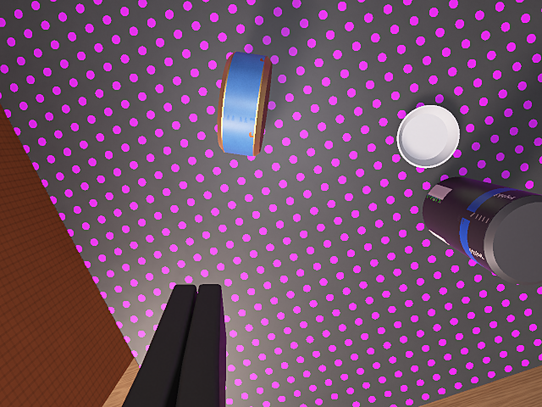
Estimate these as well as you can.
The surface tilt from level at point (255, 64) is 47°.
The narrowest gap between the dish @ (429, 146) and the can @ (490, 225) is 17 millimetres.
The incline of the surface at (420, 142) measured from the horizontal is 0°.
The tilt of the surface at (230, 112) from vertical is 77°.
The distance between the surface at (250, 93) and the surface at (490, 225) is 197 millimetres.
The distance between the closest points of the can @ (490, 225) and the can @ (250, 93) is 171 millimetres.
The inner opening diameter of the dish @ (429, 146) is 56 millimetres.
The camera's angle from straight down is 11°.
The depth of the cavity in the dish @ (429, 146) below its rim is 8 millimetres.
